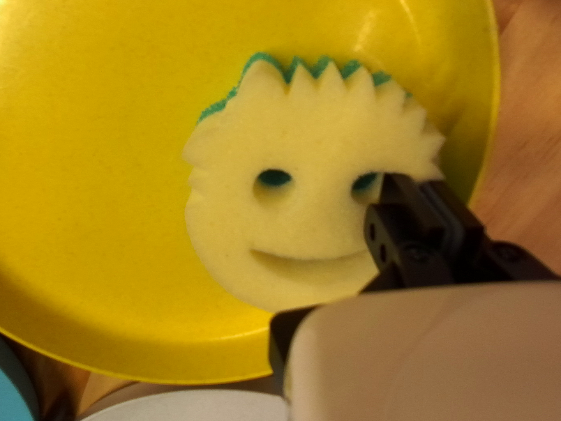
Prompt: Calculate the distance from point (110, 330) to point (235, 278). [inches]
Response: 4.0 in.

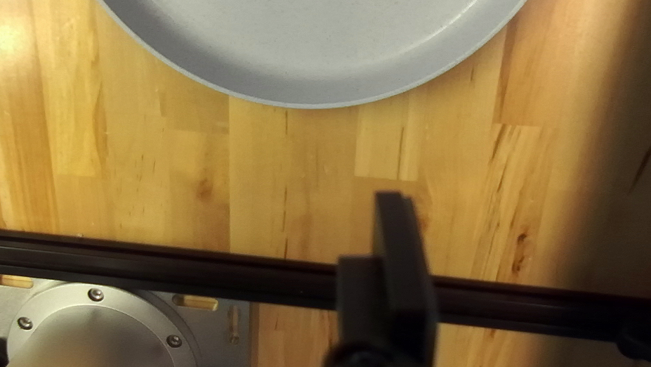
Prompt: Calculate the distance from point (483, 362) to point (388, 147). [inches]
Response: 5.9 in.

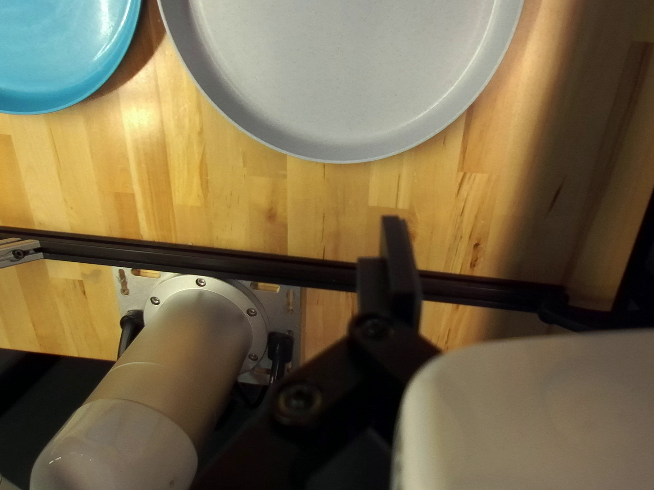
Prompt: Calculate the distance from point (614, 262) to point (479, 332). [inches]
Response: 5.2 in.

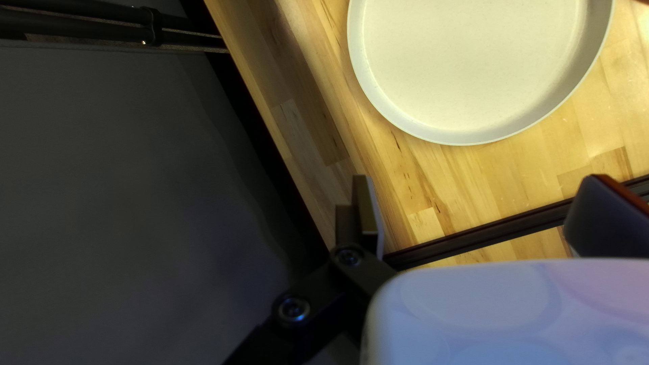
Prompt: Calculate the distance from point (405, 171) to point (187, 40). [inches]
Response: 15.6 in.

